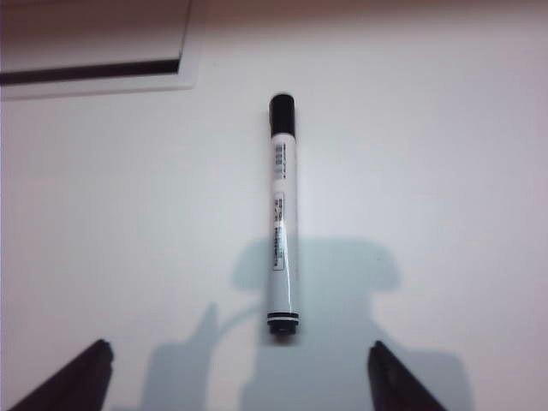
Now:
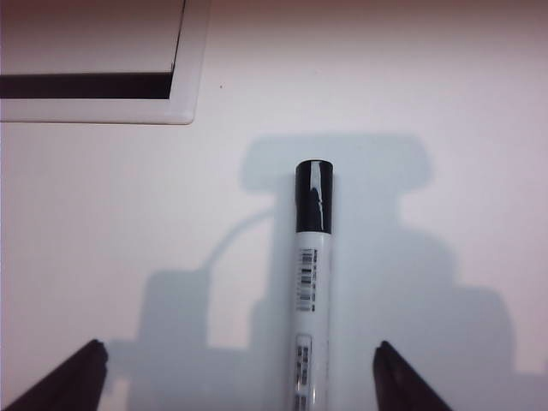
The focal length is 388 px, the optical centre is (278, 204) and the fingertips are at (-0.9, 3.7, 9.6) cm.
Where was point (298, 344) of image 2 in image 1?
[275, 200]
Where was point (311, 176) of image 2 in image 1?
[279, 102]
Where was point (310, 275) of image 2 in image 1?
[281, 158]
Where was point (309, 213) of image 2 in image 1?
[279, 123]
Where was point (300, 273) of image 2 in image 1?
[275, 158]
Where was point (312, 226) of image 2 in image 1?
[281, 130]
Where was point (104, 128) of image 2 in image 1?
[126, 95]
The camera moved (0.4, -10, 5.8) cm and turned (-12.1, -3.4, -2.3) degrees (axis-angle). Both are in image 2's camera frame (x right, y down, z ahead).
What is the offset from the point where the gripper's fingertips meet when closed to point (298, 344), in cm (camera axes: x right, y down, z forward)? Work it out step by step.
Match in image 1: (275, 200)
Lens distortion: small
Without the rotation = (275, 200) rotated by (12.1, 3.4, 2.3) degrees = (300, 117)
Parallax in y = 117 − 344 = -227 px
Pixels from centre = 117 − 204 = -87 px
Depth = (focal length × move down − pixels from centre × move ahead) / parallax = (388 × (-10) − (-87) × 5.8) / (-227) = (-3880 − (-504.6)) / (-227) = -3375.4 / (-227) = 14.9 cm
Right of the camera = (x − centre x) × depth / focal length = (298 − 278) × 14.9 / 388 = 0.8 cm
Down from the camera = (y − centre y) × depth / focal length = (344 − 204) × 14.9 / 388 = 5.4 cm
From the fingertips = (right, down, depth) − fingertips = (0.8, 5.4, 14.9) − (-0.9, 3.7, 9.6) = (1.7, 1.7, 5.3) cm
Between the fingers? no
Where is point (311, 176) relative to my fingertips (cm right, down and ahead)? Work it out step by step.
Match in image 1: (279, 102)
Lens distortion: small
Without the rotation = (279, 102) rotated by (12.1, 3.4, 2.3) degrees = (309, 8)
Parallax in y = 8 − 176 = -168 px
Pixels from centre = 8 − 204 = -196 px
Depth = (focal length × move down − pixels from centre × move ahead) / parallax = (388 × (-10) − (-196) × 5.8) / (-168) = (-3880 − (-1136.8)) / (-168) = -2743.2 / (-168) = 16.3 cm
Right of the camera = (x − centre x) × depth / focal length = (311 − 278) × 16.3 / 388 = 1.4 cm
Down from the camera = (y − centre y) × depth / focal length = (176 − 204) × 16.3 / 388 = -1.2 cm
From the fingertips = (right, down, depth) − fingertips = (1.4, -1.2, 16.3) − (-0.9, 3.7, 9.6) = (2.3, -4.9, 6.7) cm
Between the fingers? no
